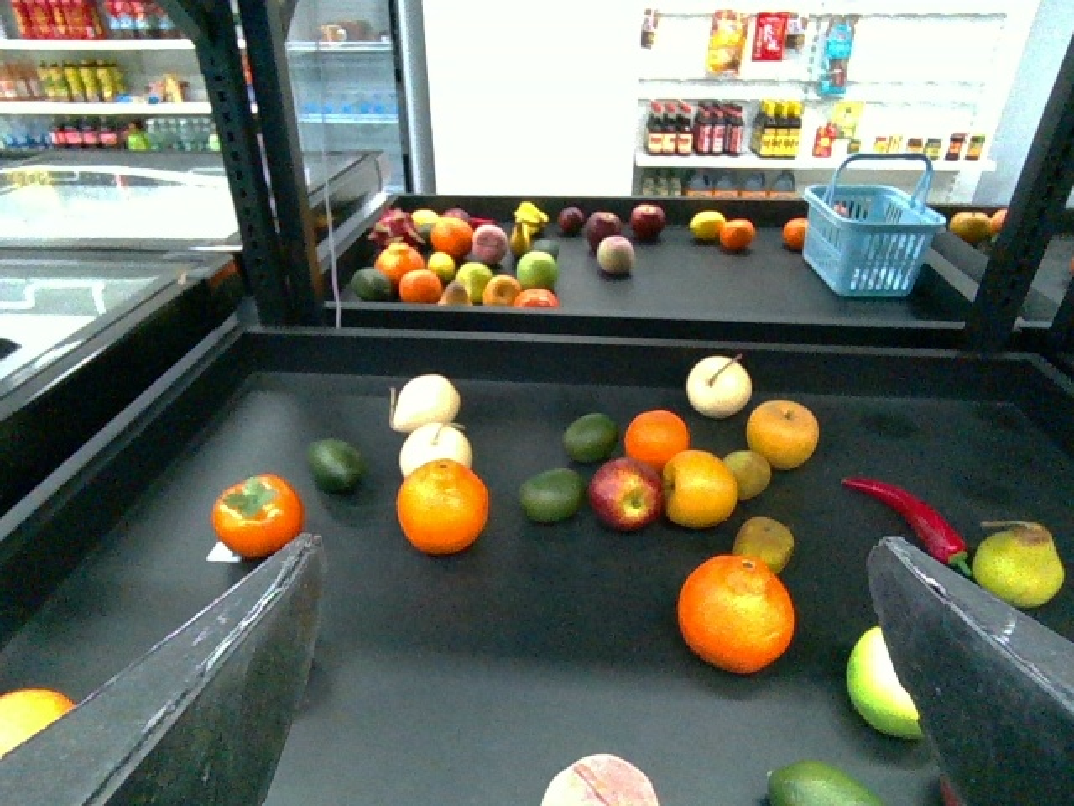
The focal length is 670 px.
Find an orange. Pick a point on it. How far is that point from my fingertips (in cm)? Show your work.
Where the fingertips would meet: pixel (589, 561), depth ≈ 10.0 cm
Orange: pixel (735, 608), depth ≈ 56.0 cm
Ahead = object depth − fingertip depth = 56.0 − 10.0 = 46.0 cm
Right of the fingertips ≈ 15.9 cm
Down from the fingertips ≈ 14.4 cm
Distance = √(ahead² + right² + down²) = √(46.0² + 15.9² + 14.4²) = 50.8 cm
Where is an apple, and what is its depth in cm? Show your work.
Position in the image: (625, 486)
Edge pixels: (588, 493), (662, 493)
Span in the image = 662 − 588 = 74 px
True span ≈ 8.1 cm
Distance = focal length × true span / span in the image = 670 × 8.1 / 74 = 73.3 cm
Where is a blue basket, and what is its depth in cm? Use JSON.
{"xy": [866, 247], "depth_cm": 135.4}
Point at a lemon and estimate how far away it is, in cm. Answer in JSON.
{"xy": [707, 225], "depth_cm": 168.6}
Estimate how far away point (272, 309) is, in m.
1.03
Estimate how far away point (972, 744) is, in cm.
8.0
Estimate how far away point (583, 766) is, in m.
0.46
